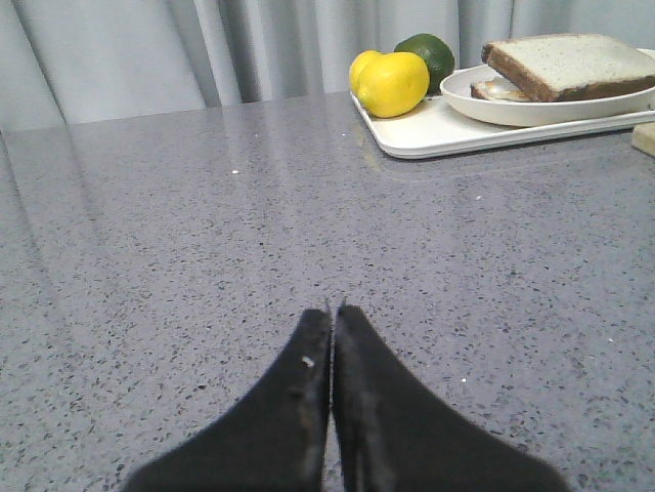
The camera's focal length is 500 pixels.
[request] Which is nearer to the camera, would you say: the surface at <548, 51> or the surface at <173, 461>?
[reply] Of the surface at <173, 461> and the surface at <548, 51>, the one nearer the lens is the surface at <173, 461>.
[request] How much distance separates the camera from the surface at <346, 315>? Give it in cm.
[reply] Looking through the camera, the surface at <346, 315> is about 11.1 cm away.
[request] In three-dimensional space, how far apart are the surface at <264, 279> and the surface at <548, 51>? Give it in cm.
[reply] Straight-line distance, the surface at <264, 279> to the surface at <548, 51>: 34.6 cm.
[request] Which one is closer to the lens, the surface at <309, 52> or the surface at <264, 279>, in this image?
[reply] Between the surface at <264, 279> and the surface at <309, 52>, the nearer to the camera turns out to be the surface at <264, 279>.
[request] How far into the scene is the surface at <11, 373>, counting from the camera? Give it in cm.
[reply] From the viewpoint of this photo, the surface at <11, 373> is 23.2 cm away.
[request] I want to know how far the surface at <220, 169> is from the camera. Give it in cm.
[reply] In camera coordinates, the surface at <220, 169> has a depth of 45.2 cm.
